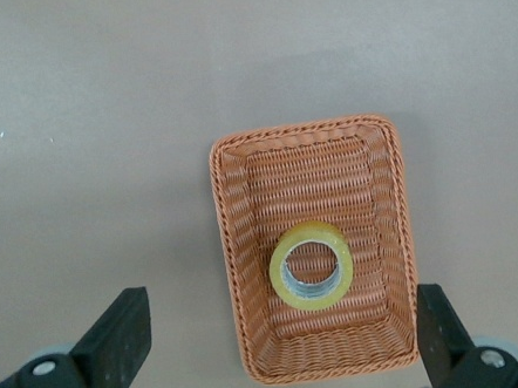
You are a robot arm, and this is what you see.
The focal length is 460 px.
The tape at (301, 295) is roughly 11.0 cm across.
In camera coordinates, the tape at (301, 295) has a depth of 62.0 cm.
